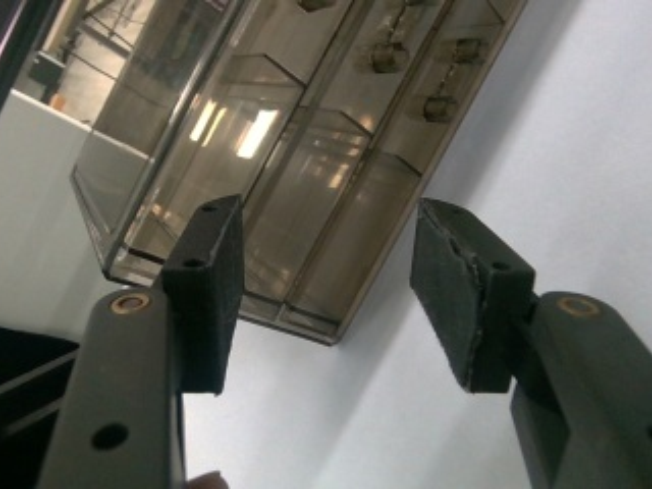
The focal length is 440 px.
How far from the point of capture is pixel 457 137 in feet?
0.626

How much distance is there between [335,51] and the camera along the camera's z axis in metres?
0.149

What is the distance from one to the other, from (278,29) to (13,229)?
4.348ft

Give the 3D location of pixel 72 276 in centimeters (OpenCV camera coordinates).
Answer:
(-75.5, 9.4, 127.0)

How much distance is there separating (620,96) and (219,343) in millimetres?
151

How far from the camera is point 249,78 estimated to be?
13.7cm

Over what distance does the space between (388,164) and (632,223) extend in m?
0.082

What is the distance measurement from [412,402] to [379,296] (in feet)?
0.148

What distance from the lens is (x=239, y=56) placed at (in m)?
0.133

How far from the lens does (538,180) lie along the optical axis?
15.9cm

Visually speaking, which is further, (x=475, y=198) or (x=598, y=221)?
(x=475, y=198)

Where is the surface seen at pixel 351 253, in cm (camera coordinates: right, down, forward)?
(1.0, 0.4, 18.1)

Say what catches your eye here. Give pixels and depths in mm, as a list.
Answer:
- box [278,153]: 150 mm

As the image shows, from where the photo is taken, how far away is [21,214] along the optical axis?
1.176 metres

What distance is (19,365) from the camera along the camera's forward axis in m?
1.071

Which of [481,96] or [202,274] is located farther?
[481,96]

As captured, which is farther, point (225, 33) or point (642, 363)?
point (225, 33)

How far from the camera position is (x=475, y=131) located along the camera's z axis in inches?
7.30
